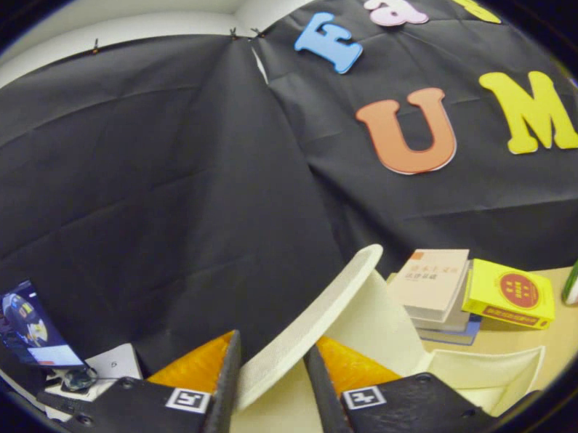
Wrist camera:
does the spot at pixel [262, 130] exceed 200cm in distance from the camera Answer: nope
Guess how far the spot at pixel [372, 149] is from the lens. Use centimetres. Answer: 78.3cm
If I'm looking through this camera, how far away is the spot at pixel [253, 251]? Use centimetres. Answer: 80.6cm
What is the distance between the spot at pixel [253, 251] and the spot at pixel [87, 245], measured point to point? Use centimetres. Answer: 58.9cm
Distance of the spot at pixel [444, 139] from the lens? Use centimetres. Answer: 59.4cm
